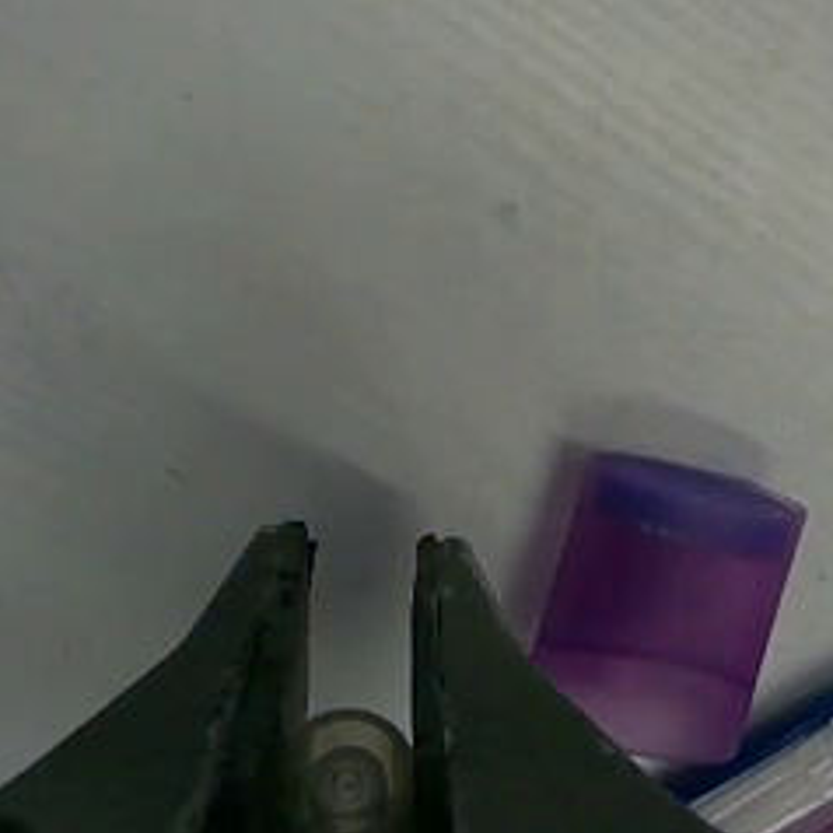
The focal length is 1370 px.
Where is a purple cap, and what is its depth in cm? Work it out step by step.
Position in the image: (680, 554)
Opposite edges: (554, 577), (769, 639)
Apparent size = √((769 - 554)² + (639 - 577)²) = 224 px
Real size ≈ 2.6 cm
Distance from the camera = focal length · real size / apparent size = 1370 · 2.6 / 224 = 15.9 cm
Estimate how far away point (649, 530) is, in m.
0.156
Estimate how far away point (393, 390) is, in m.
0.156
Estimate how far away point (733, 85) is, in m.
0.153
